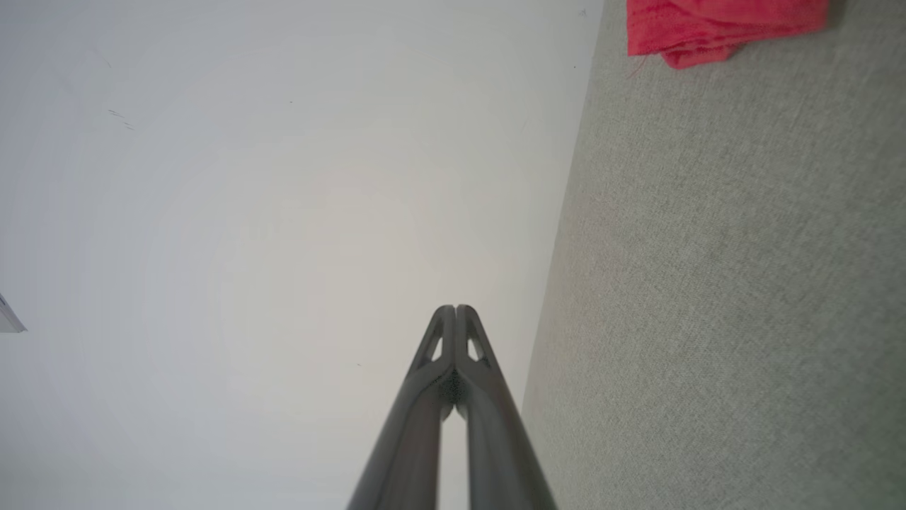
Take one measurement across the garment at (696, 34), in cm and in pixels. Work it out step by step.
Physical size ≈ 6.9 cm
Edge pixels: (628, 34), (798, 34)
Size in the image = 798 − 628 = 170 px
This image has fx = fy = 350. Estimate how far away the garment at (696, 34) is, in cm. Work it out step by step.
Distance from the camera = focal length × physical size ÷ size in the image = 350 × 6.9 ÷ 170 = 14.2 cm
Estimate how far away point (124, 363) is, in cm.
61.7
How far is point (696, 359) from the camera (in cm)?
17.0
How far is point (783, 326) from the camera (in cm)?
12.8
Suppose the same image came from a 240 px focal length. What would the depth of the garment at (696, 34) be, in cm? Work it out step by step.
Distance from the camera = focal length × physical size ÷ size in the image = 240 × 6.9 ÷ 170 = 9.7 cm
